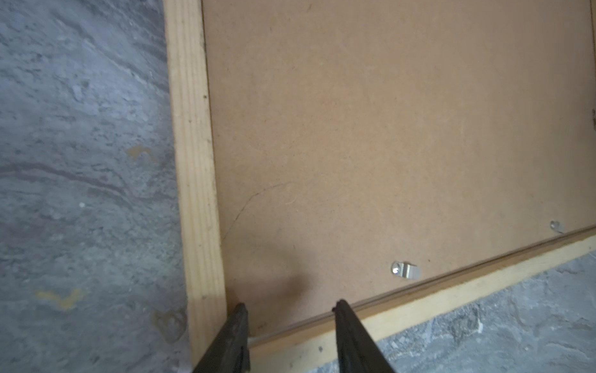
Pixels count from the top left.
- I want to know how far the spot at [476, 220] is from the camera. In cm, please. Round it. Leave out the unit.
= 17
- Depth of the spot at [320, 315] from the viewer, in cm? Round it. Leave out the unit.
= 12
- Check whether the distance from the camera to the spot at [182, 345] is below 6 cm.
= no
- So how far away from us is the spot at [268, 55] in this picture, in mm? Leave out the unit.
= 115
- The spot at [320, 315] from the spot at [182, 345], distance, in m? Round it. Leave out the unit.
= 0.07
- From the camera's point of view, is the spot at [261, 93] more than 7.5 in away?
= no
